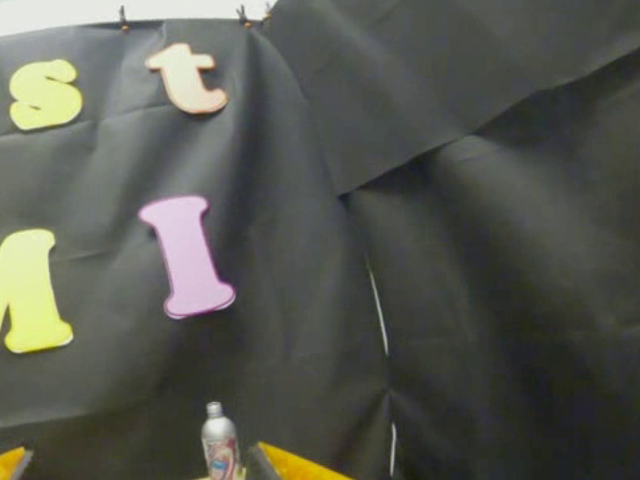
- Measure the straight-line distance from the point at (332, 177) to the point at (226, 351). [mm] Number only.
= 575
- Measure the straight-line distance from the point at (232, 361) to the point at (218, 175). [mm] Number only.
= 499
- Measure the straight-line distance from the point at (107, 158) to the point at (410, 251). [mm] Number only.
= 731
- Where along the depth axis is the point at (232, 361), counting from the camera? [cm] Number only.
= 90.8
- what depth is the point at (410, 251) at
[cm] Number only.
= 92.1
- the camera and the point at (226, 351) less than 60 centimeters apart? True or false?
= false
